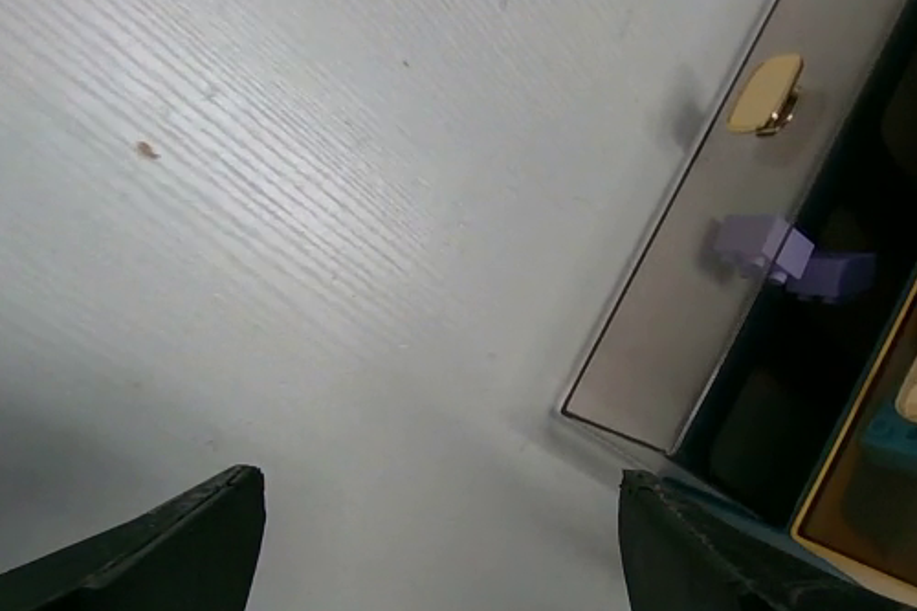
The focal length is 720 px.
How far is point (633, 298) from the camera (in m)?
0.35
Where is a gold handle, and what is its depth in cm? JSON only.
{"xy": [763, 111], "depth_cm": 30.4}
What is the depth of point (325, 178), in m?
0.27
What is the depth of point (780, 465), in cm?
42.2
